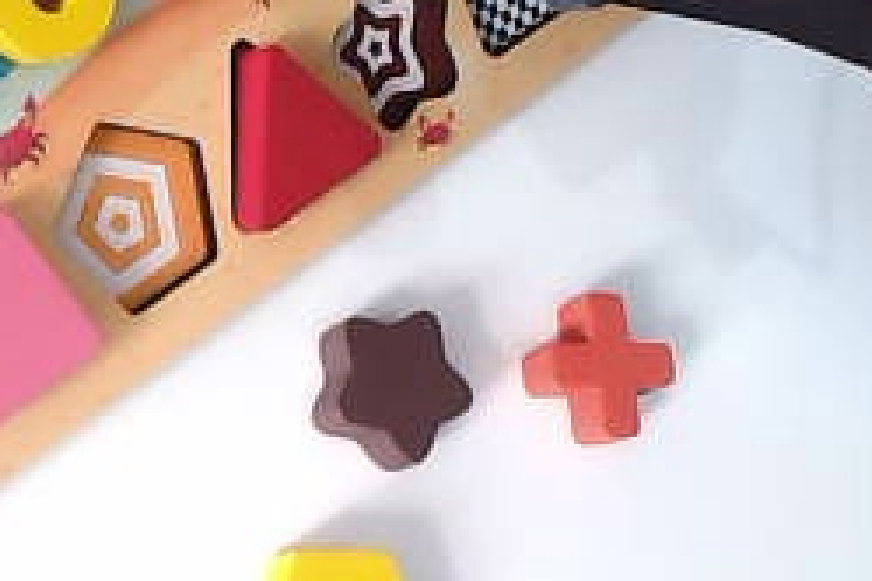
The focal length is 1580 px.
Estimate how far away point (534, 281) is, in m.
0.366
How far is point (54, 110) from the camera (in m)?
0.295
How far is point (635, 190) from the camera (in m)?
0.382
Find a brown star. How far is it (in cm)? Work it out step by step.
Pixel: (390, 400)
Opposite edges: (352, 320), (418, 460)
Size in pixels = sqrt((418 - 352)**2 + (460 - 320)**2) = 155 px
Physical size ~ 3.2 cm
Distance from the camera = focal length * physical size / size in pixels = 1580 * 3.2 / 155 = 32.6 cm
